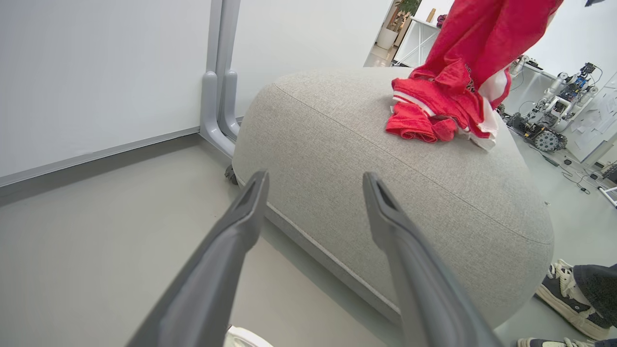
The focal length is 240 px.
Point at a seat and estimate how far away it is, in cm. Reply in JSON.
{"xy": [361, 158], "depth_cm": 34.8}
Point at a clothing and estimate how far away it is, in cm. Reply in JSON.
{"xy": [433, 111], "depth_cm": 35.5}
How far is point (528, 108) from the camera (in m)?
3.160
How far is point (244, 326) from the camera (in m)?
0.392
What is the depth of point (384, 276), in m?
0.370
